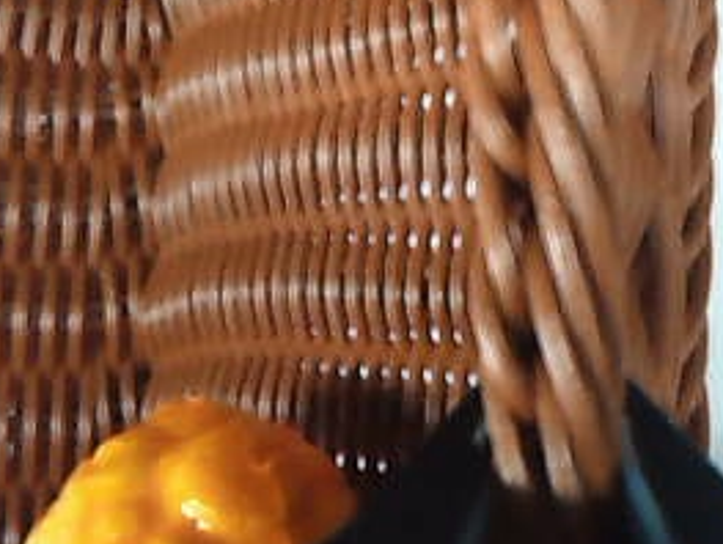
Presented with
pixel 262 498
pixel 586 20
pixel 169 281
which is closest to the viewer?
pixel 586 20

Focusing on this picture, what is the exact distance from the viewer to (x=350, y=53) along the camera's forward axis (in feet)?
0.720

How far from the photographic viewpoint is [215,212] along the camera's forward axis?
24.8 cm

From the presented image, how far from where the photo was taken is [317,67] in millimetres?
225

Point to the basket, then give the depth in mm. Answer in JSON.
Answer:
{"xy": [284, 20], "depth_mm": 234}

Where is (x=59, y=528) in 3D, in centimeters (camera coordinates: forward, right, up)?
(19.4, -4.3, -3.7)

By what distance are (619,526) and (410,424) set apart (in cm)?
9.8

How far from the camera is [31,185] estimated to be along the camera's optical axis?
262mm

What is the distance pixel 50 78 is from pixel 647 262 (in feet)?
0.556

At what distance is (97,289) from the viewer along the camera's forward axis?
10.44 inches

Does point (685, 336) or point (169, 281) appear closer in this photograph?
point (685, 336)

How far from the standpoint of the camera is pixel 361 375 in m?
0.215

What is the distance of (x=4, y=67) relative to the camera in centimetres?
25.9

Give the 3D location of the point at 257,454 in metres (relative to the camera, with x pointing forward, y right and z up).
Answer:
(0.193, -0.015, -0.027)

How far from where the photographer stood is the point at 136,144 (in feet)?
0.874

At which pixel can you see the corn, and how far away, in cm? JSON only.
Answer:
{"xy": [169, 526], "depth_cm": 18.4}

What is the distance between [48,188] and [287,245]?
59 millimetres

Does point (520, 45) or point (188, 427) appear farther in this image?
point (188, 427)
